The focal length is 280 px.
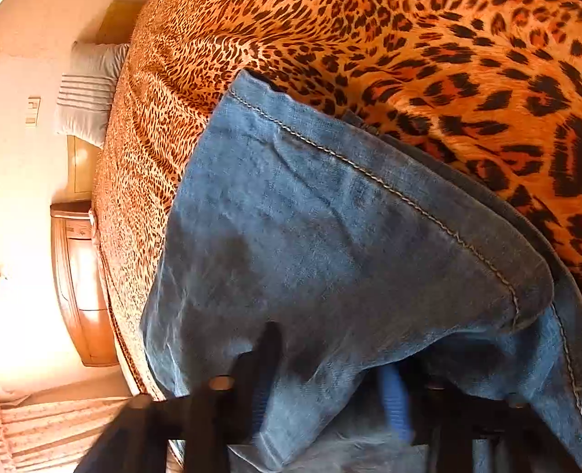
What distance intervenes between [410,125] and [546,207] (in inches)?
2.82

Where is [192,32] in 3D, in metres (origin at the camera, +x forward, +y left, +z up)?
(0.315, 0.154, 0.298)

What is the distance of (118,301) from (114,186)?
342mm

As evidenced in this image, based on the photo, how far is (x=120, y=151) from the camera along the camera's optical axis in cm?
62.4

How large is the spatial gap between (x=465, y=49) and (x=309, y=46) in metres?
0.103

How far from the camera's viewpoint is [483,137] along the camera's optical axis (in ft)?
0.309

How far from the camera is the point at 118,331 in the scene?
32.65 inches

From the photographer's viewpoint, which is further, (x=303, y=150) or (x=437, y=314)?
(x=303, y=150)

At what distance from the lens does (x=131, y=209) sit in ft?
1.611

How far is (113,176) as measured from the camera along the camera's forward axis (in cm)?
70.0

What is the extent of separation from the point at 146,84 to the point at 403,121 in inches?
21.32

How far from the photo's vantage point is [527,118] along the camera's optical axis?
79 millimetres

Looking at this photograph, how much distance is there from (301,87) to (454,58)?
0.095 metres

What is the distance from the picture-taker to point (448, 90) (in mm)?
104

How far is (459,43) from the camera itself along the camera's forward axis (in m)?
0.097

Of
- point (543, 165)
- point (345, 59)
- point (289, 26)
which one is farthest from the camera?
point (289, 26)

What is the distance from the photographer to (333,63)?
0.147 meters

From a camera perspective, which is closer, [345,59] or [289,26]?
[345,59]

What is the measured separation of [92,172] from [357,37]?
1.761 meters

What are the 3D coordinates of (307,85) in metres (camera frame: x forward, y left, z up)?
(0.160, -0.008, 0.095)

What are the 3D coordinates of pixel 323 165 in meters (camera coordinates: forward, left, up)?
(0.121, -0.014, 0.032)

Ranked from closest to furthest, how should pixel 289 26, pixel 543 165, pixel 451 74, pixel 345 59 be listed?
pixel 543 165 < pixel 451 74 < pixel 345 59 < pixel 289 26

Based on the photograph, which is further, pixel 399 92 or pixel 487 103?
pixel 399 92
